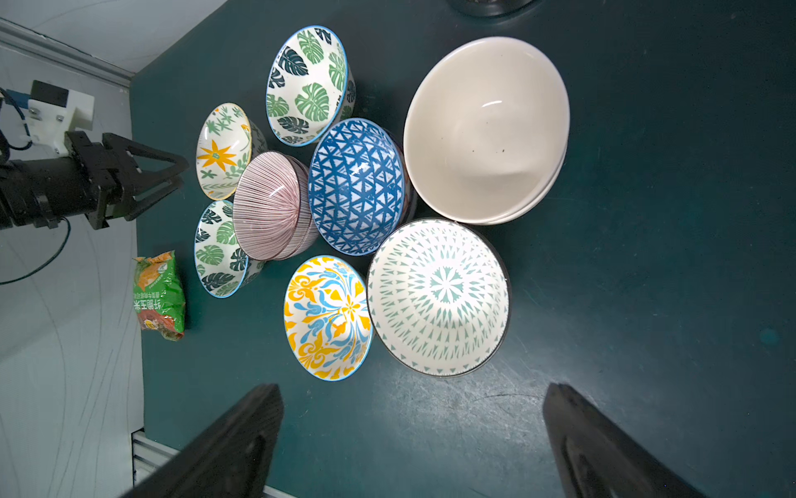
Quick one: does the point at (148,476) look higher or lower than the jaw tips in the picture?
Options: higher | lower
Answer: lower
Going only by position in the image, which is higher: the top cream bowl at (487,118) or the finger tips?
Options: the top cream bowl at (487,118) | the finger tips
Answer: the top cream bowl at (487,118)
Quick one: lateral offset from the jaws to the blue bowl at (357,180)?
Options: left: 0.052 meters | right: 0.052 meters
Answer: left: 0.052 meters
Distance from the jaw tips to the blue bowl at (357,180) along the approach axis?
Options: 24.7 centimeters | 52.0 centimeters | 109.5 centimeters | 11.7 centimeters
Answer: 24.7 centimeters
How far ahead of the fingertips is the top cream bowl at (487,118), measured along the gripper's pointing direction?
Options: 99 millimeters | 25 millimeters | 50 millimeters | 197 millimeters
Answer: 197 millimeters
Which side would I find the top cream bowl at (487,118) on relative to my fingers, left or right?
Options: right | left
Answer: right
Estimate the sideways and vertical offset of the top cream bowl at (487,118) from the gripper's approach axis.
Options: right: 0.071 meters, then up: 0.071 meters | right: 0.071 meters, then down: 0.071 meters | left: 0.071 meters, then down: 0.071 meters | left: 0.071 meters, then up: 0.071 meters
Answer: right: 0.071 meters, then up: 0.071 meters
